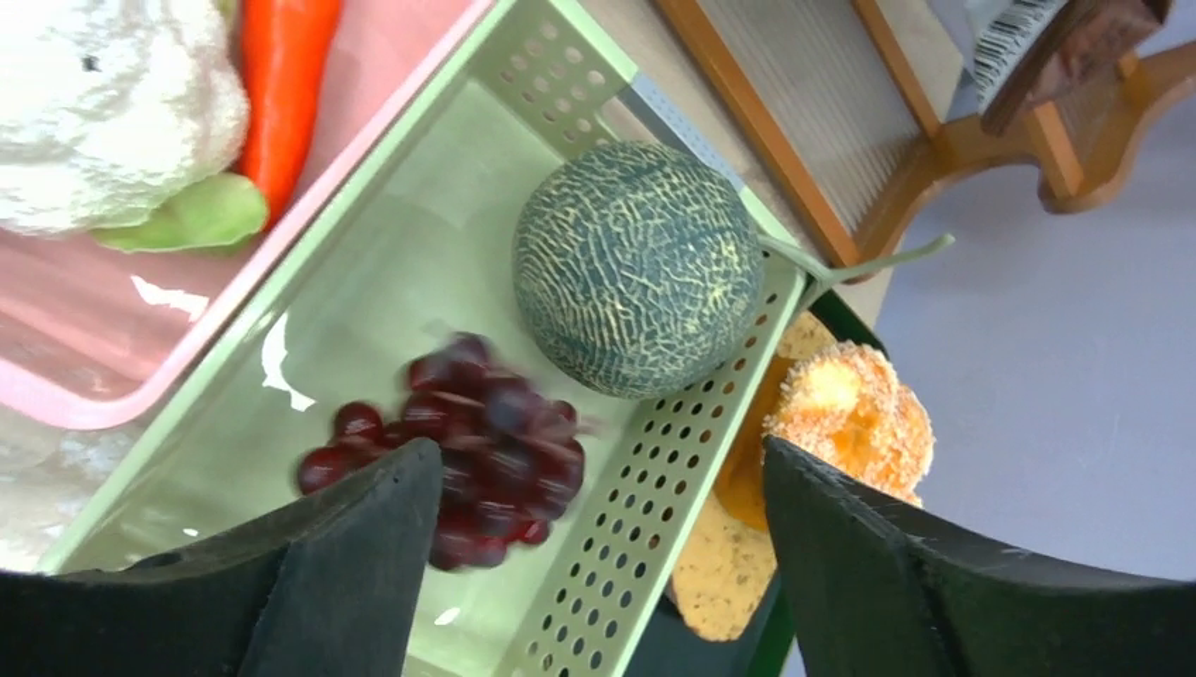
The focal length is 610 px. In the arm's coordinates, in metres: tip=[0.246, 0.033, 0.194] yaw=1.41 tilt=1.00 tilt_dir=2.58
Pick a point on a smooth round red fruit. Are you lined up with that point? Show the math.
Smooth round red fruit: at (358, 416)
Spot straight below the gripper: (485, 435)
Gap right in the picture ≈ -0.036 m
Gap up in the picture ≈ 0.006 m
Picture right, in the arm's axes = (cos(yaw), sin(yaw)) = (cos(1.41), sin(1.41)) = (0.160, 0.987)
Picture up, in the arm's axes = (-sin(yaw), cos(yaw)) = (-0.987, 0.160)
Move = gap right × picture right + gap up × picture up = -0.036 × (0.160, 0.987) + 0.006 × (-0.987, 0.160) = (-0.012, -0.035) m
Target = tip + move = (0.246, 0.033) + (-0.012, -0.035) = (0.234, -0.002) m
Length of the move = √((-0.012)² + (-0.035)²) = 0.037 m
Lined up (within 0.02 m)? 0.037 ≥ 0.02, so no
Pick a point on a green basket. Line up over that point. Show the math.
Green basket: at (397, 267)
Spot straight below the gripper: (485, 435)
Gap right in the picture ≈ -0.010 m
Gap up in the picture ≈ 0.076 m
Picture right, in the arm's axes = (cos(yaw), sin(yaw)) = (cos(1.41), sin(1.41)) = (0.160, 0.987)
Picture up, in the arm's axes = (-sin(yaw), cos(yaw)) = (-0.987, 0.160)
Move = gap right × picture right + gap up × picture up = -0.010 × (0.160, 0.987) + 0.076 × (-0.987, 0.160) = (-0.077, 0.002) m
Target = tip + move = (0.246, 0.033) + (-0.077, 0.002) = (0.169, 0.035) m
Length of the move = √((-0.077)² + 0.002²) = 0.077 m
Lined up already (within 0.02 m)? 0.077 ≥ 0.02, so no
